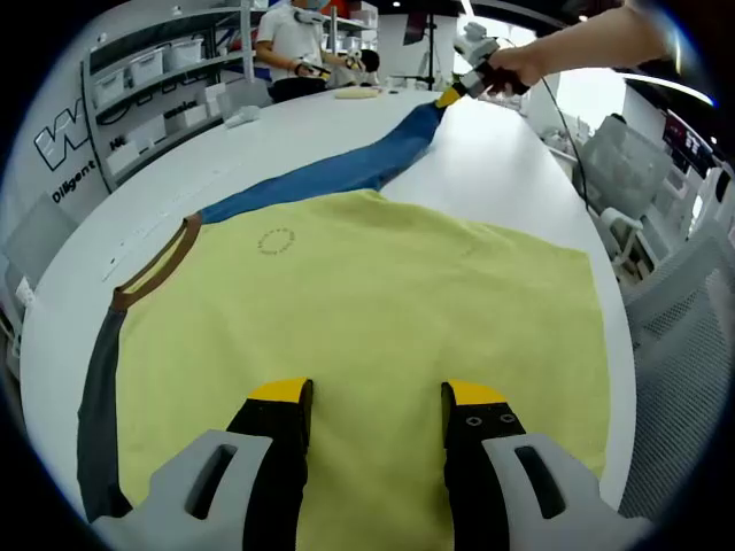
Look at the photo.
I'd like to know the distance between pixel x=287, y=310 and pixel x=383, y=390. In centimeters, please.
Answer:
About 8 cm apart.
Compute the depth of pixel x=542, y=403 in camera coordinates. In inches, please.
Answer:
4 in, roughly.
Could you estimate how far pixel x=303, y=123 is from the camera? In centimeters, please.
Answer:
It's roughly 51 cm from the lens.
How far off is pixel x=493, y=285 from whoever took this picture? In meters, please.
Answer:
It's 0.16 m away.
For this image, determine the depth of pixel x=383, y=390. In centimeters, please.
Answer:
Its depth is about 12 cm.
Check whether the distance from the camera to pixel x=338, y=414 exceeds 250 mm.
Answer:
No.
